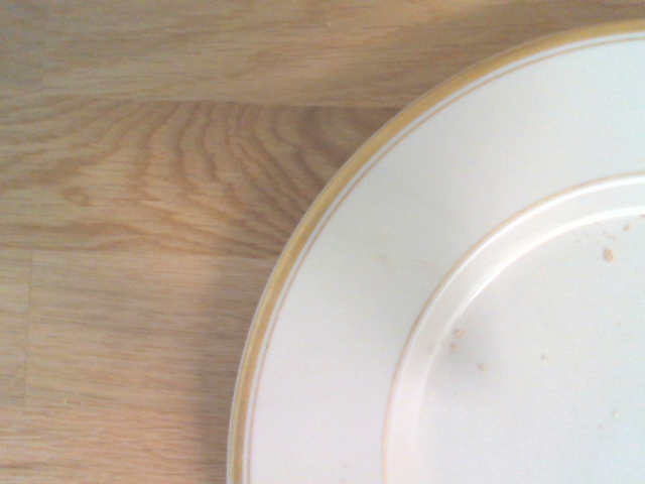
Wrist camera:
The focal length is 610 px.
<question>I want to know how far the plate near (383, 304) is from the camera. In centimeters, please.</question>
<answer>approximately 16.4 centimetres</answer>
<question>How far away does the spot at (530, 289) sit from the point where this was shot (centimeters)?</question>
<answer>approximately 17.3 centimetres</answer>
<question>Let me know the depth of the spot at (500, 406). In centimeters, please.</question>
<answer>approximately 17.3 centimetres</answer>
